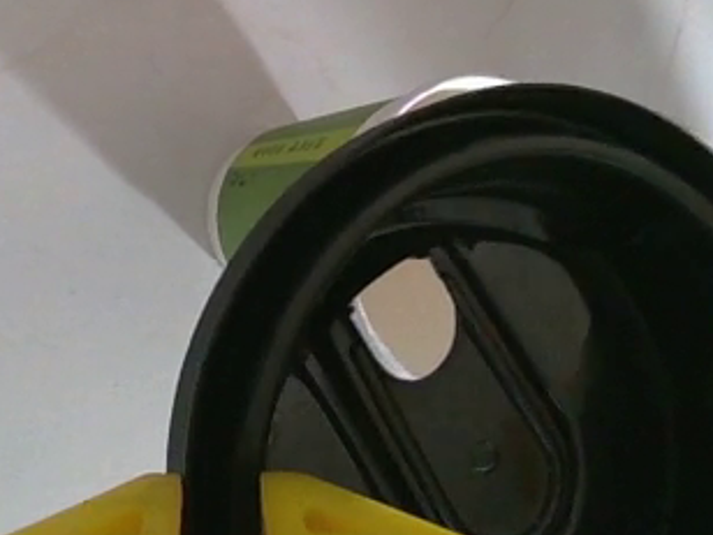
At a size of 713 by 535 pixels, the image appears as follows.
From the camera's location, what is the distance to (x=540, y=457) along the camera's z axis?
5.18 inches

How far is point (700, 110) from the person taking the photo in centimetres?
47.9

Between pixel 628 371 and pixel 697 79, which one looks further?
pixel 697 79

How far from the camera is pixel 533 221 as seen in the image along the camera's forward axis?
0.125 m

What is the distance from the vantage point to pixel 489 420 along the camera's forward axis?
0.419 ft

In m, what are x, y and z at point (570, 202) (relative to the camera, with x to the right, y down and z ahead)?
(0.027, -0.008, 0.120)

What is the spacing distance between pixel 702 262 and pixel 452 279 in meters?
0.030

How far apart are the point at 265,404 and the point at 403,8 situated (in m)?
0.305

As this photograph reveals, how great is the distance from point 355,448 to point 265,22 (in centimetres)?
25.0

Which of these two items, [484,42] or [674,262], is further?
[484,42]

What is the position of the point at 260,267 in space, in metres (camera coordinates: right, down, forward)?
(-0.010, 0.000, 0.091)

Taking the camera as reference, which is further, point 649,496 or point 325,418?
point 649,496

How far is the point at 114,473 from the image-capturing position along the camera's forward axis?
320 millimetres

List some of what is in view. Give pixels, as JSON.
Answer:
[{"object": "green-sided paper cup", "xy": [306, 149]}]

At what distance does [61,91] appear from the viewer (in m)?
0.293

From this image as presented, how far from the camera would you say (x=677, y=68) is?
0.466 m

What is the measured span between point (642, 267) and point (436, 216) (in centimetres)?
2.9

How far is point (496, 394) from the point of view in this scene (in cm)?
12.9
